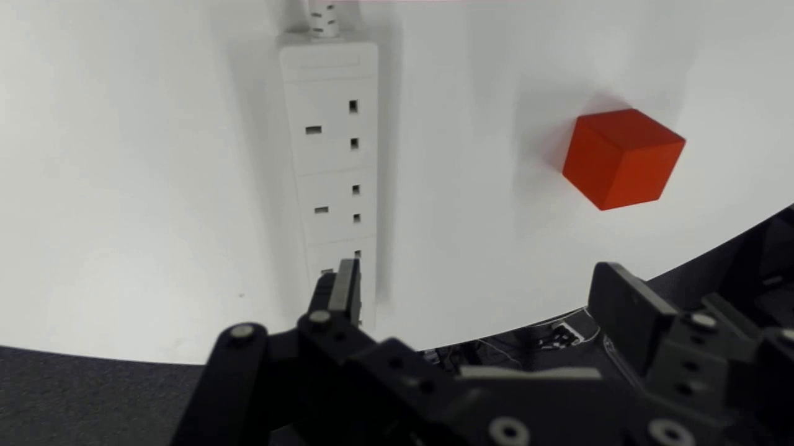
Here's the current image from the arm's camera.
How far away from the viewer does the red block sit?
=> 27.2 cm
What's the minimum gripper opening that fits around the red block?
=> 7.6 cm
